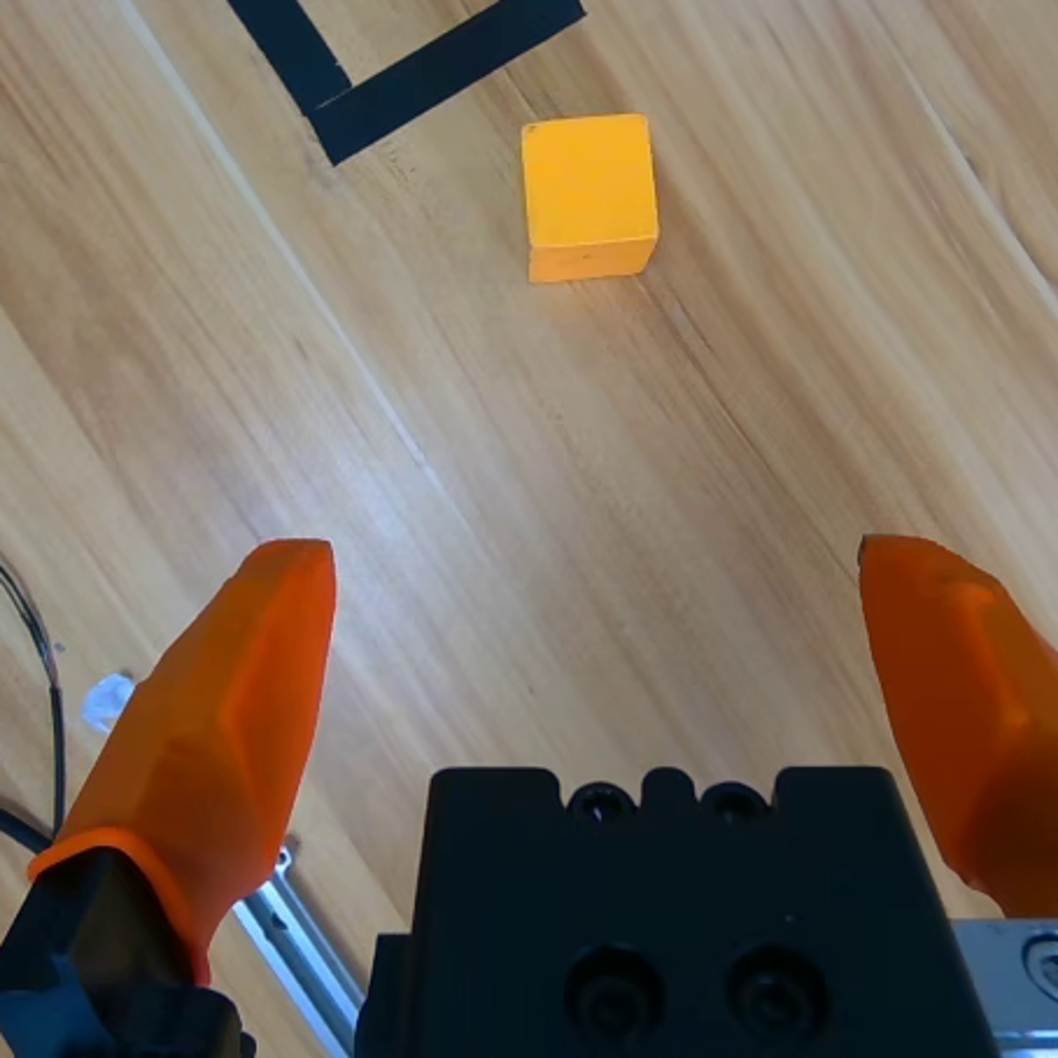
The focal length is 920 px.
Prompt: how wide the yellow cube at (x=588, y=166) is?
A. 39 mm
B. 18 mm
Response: A

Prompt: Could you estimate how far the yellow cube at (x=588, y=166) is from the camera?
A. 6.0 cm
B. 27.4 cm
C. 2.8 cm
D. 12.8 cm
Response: B

